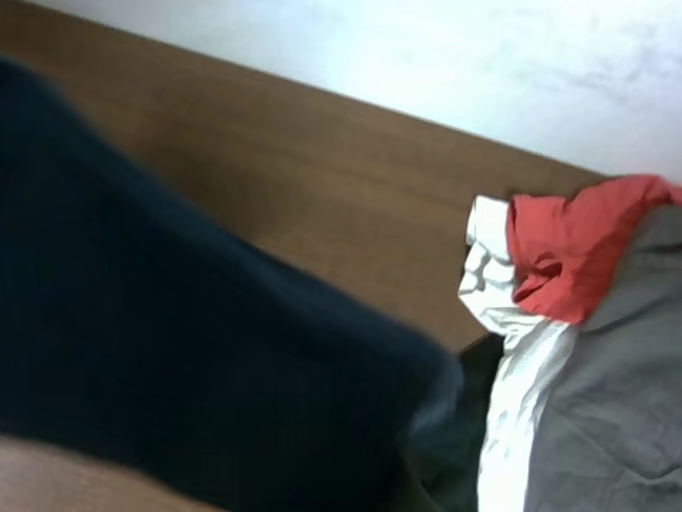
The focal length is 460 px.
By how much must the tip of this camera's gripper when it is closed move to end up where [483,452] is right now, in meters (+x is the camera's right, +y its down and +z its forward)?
(0.141, 0.161, 0.361)

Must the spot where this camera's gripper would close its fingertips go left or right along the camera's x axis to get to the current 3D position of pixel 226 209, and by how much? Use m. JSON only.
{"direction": "left", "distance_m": 0.141}

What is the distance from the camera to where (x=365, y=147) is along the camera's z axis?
60.4cm

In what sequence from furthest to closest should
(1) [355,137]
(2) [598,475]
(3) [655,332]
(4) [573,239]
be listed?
(1) [355,137]
(4) [573,239]
(3) [655,332]
(2) [598,475]

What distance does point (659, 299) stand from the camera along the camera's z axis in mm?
480

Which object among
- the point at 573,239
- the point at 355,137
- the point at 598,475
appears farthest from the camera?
the point at 355,137

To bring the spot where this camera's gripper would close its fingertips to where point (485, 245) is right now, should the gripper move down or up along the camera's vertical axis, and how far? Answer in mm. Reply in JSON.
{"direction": "up", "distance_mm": 47}

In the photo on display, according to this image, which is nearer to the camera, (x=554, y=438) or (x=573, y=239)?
(x=554, y=438)

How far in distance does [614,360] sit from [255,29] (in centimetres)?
55.8

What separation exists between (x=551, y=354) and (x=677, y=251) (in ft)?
0.625

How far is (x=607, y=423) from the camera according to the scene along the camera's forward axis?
45.3 centimetres

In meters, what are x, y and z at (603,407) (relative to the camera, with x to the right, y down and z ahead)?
(0.264, 0.152, 0.458)

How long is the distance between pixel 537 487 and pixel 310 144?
1.519ft

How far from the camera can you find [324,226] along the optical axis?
56.3cm

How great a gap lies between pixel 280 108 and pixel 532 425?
487 mm

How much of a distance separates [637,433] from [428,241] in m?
0.291

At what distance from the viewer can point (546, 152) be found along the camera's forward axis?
1.983 ft

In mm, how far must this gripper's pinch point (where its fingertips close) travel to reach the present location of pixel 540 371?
457

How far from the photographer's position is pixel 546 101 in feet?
1.718

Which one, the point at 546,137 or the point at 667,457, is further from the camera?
the point at 546,137

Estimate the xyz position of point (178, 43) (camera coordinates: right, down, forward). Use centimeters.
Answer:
(-22.6, -29.6, 64.0)

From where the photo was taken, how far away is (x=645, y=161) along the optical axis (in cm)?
56.0

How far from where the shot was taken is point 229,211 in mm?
566

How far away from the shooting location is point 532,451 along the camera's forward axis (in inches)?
17.91

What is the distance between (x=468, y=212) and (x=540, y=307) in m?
0.144

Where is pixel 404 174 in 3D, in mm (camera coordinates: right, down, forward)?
(81, -105, 592)
